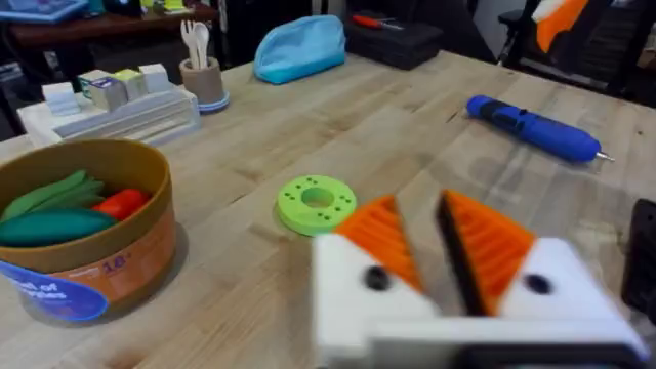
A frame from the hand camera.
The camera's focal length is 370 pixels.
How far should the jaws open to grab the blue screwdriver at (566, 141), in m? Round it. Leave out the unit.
0.04
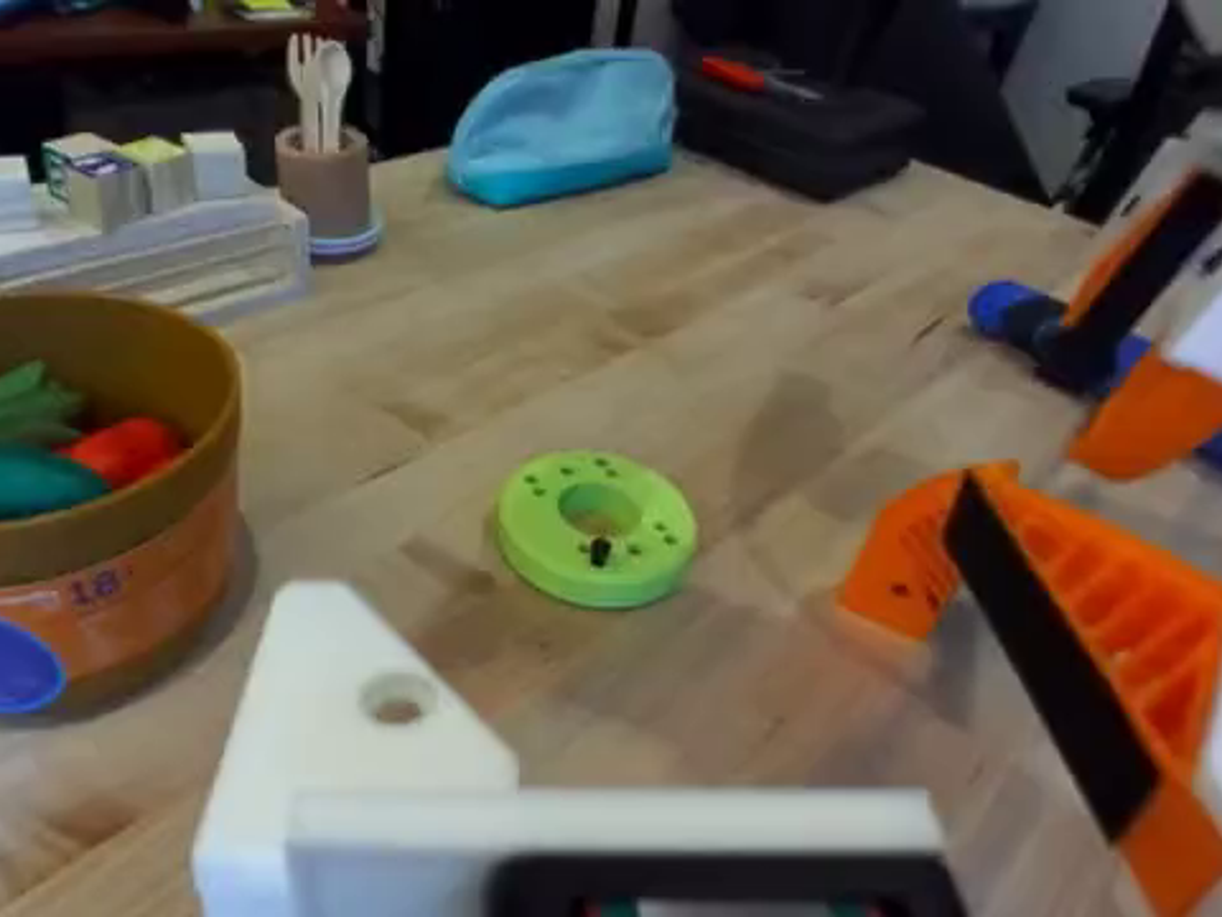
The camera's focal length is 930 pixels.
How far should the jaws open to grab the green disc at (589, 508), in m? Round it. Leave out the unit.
0.09
